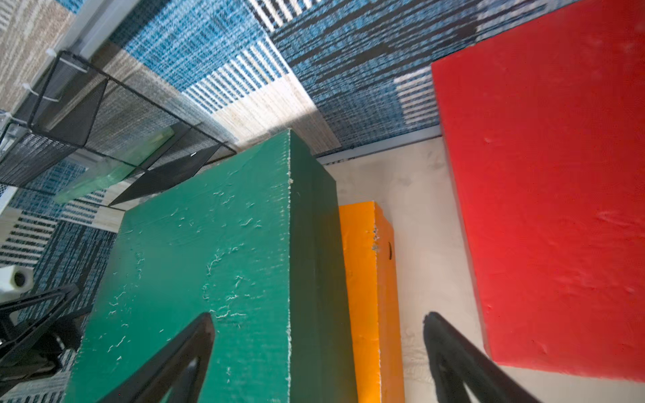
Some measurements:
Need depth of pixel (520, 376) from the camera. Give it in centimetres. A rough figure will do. It's roughly 26 cm from the lens.
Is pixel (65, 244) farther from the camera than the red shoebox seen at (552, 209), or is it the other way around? Pixel (65, 244) is farther.
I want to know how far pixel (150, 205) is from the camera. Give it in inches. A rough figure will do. Around 13 in.
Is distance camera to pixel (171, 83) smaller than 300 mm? No.
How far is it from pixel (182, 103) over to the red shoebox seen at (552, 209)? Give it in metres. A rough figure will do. 0.57 m or so.
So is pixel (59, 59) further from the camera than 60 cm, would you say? No.
